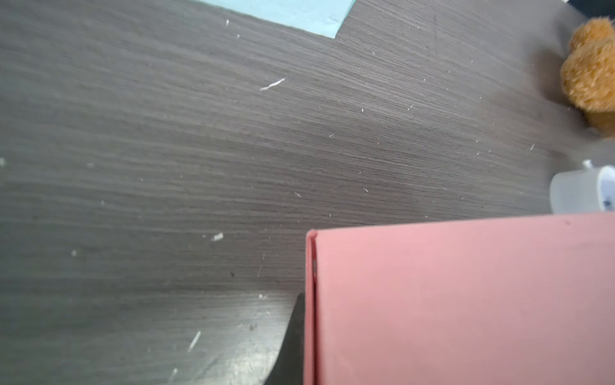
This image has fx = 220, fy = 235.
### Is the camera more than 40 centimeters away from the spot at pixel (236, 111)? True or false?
False.

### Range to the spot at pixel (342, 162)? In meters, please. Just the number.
0.184

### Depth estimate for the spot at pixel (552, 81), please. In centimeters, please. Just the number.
33.5

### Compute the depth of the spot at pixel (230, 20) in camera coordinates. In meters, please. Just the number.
0.171

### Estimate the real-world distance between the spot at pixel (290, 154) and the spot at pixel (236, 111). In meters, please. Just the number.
0.050

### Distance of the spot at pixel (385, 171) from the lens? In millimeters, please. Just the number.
198

